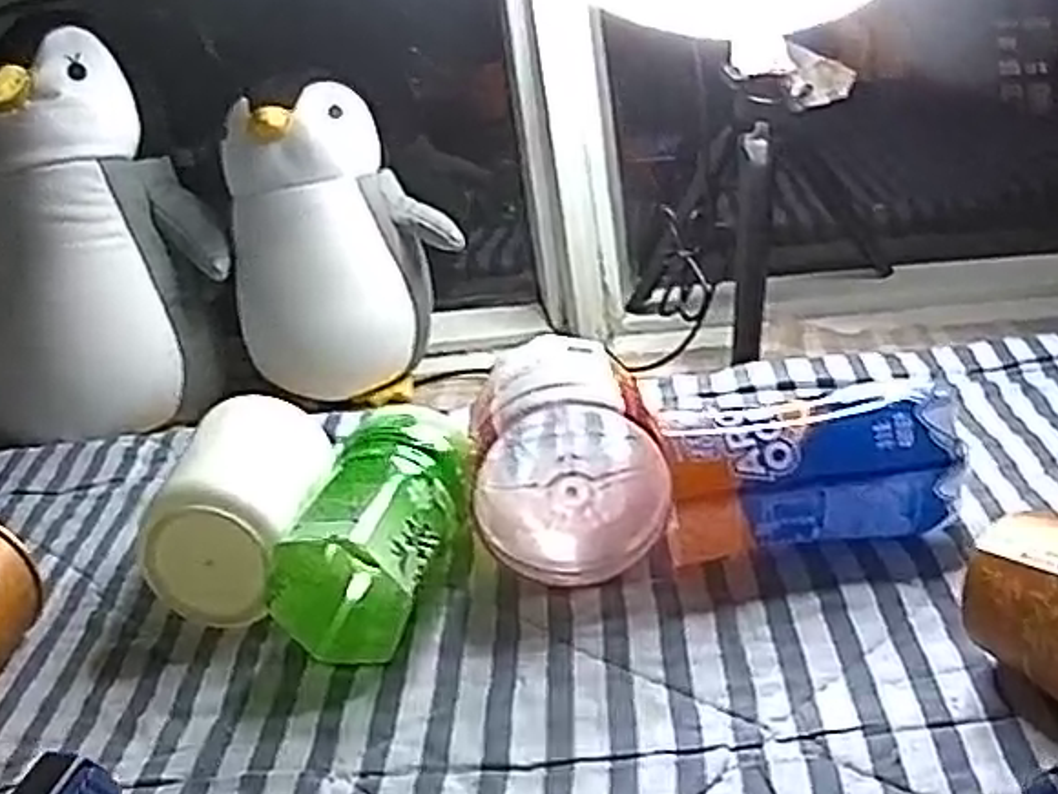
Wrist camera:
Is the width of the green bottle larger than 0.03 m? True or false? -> True.
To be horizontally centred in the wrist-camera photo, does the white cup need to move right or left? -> Right.
